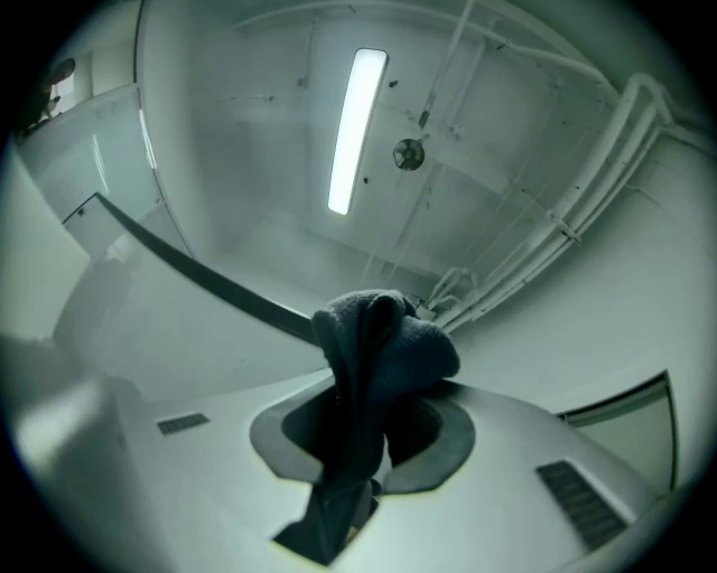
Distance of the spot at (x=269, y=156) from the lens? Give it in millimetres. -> 1813mm.
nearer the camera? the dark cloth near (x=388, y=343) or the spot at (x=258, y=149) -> I'd say the dark cloth near (x=388, y=343).
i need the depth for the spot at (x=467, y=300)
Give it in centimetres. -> Around 149.0cm.
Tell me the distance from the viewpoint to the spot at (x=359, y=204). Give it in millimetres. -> The spot at (x=359, y=204) sits about 2100mm away.
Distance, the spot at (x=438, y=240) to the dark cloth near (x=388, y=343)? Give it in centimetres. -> Estimated: 232.9cm.
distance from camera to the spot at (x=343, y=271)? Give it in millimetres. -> Roughly 2541mm from the viewpoint.
